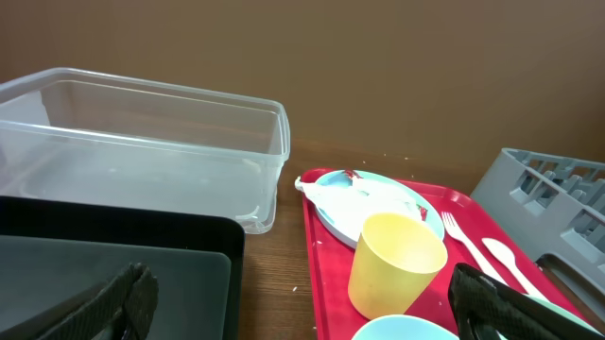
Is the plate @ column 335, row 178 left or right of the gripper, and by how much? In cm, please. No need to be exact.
5 cm right
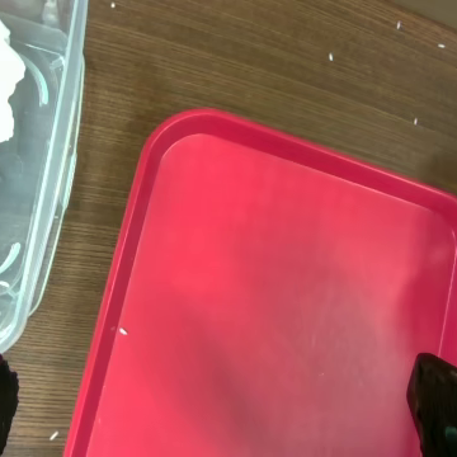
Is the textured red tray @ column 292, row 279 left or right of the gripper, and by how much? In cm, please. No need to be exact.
6 cm right
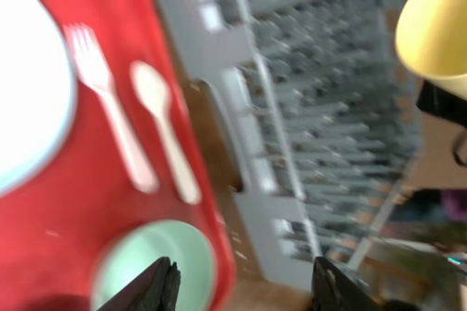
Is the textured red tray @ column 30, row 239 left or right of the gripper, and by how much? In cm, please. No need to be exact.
17 cm left
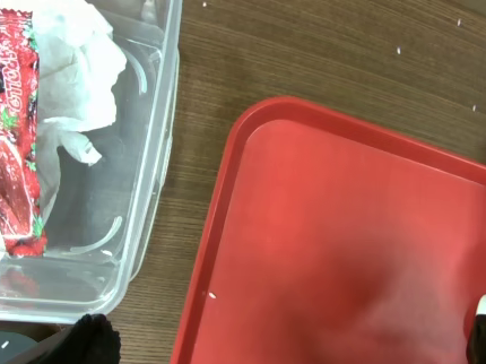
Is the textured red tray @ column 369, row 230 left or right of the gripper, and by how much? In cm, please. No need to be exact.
6 cm right
